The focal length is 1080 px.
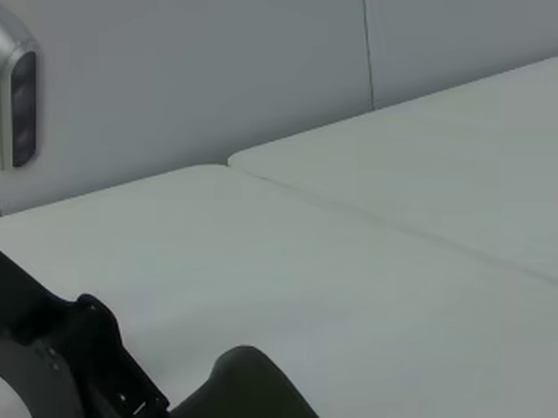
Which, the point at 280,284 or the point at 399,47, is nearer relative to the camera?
the point at 280,284

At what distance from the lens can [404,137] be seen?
96.9cm

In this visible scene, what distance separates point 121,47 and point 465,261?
38.6 cm

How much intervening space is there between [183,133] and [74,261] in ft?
0.768

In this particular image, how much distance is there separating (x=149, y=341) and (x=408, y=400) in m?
0.173

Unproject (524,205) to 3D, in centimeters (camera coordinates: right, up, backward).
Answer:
(17.3, 0.3, -76.4)

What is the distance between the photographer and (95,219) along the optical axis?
0.856 m

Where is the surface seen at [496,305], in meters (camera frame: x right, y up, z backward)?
(0.123, -0.055, -0.615)

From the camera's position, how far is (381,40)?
106.1 cm

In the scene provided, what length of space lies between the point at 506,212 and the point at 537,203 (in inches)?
1.06

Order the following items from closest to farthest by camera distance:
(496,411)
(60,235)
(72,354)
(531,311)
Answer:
1. (72,354)
2. (496,411)
3. (531,311)
4. (60,235)

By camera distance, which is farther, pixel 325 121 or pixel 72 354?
pixel 325 121

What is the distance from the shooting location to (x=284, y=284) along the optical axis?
0.686m

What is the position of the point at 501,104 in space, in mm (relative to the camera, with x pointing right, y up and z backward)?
(210, 99, -1028)

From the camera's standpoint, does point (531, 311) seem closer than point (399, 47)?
Yes

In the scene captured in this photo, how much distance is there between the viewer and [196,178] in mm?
929

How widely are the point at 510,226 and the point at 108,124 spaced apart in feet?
1.232

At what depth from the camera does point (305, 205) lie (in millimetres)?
825

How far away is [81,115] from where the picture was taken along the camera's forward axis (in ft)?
3.017

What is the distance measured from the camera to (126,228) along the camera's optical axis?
2.715 ft

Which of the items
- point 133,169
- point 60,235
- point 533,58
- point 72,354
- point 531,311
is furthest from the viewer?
point 533,58

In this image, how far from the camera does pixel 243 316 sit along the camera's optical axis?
647mm

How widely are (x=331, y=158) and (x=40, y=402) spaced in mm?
516
